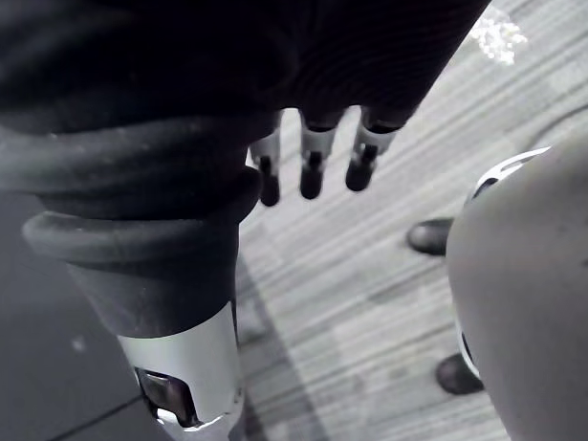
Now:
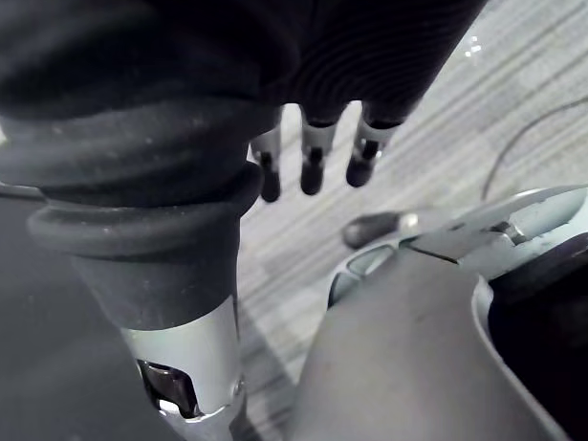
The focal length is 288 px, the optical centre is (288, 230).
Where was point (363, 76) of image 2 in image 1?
on the gripper
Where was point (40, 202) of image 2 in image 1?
hidden
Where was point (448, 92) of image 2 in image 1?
[475, 93]
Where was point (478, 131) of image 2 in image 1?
[504, 132]
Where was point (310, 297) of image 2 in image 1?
[320, 285]
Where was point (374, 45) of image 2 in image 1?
on the gripper
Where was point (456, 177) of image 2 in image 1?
[477, 177]
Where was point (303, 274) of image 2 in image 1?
[316, 262]
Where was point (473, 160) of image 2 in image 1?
[497, 160]
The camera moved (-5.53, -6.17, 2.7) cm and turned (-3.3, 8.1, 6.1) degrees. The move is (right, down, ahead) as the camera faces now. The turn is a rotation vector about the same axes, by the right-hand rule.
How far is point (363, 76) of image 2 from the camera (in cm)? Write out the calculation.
Same point in image 1: it moves with the camera, so can't triangulate
Depth by eye ≈ 8.3 cm
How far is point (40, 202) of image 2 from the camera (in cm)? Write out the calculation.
Same point in image 1: hidden, so can't triangulate
Depth by eye ≈ 38.4 cm
